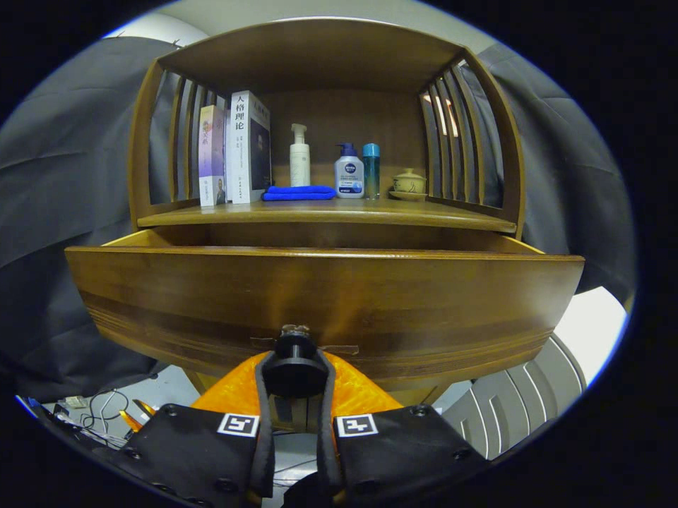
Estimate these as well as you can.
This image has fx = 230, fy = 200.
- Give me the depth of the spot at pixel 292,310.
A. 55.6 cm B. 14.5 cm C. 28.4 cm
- B.
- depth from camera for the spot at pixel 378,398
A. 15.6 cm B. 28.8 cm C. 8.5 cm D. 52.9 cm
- C.
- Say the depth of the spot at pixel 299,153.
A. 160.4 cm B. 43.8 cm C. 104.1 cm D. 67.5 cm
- B.
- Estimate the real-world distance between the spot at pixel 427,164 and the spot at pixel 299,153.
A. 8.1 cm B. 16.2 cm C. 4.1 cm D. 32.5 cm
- D.
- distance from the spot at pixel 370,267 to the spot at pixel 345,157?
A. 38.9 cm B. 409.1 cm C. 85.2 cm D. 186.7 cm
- A.
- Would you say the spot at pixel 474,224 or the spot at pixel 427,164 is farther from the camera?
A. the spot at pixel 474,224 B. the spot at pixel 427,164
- B.
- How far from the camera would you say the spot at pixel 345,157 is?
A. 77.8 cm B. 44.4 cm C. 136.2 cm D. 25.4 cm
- B.
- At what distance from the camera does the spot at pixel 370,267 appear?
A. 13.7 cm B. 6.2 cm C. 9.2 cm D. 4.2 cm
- A.
